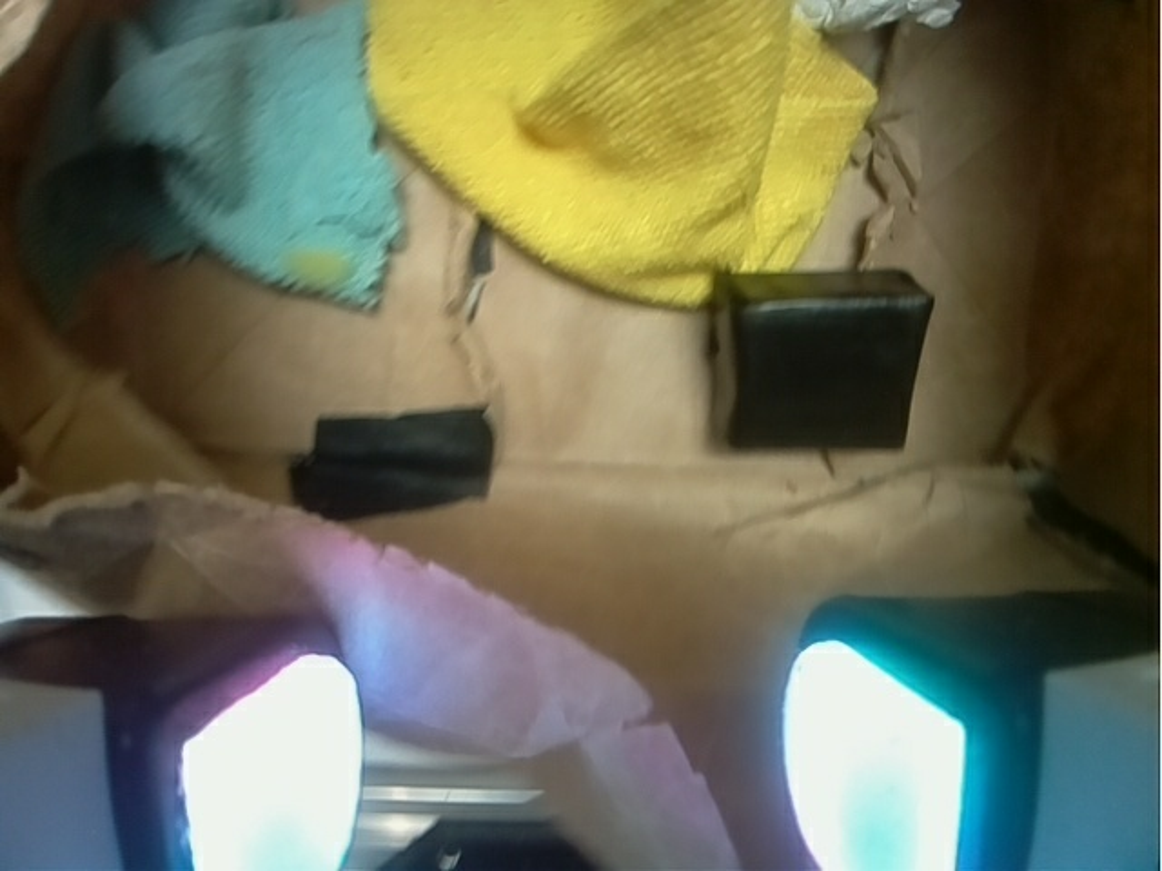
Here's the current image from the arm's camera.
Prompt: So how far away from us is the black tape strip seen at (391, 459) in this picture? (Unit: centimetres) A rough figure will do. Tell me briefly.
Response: Around 16 centimeters.

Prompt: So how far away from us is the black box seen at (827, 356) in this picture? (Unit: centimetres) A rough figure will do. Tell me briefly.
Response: Around 13 centimeters.

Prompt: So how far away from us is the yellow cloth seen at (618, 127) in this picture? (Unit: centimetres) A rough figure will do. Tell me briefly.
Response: Around 12 centimeters.

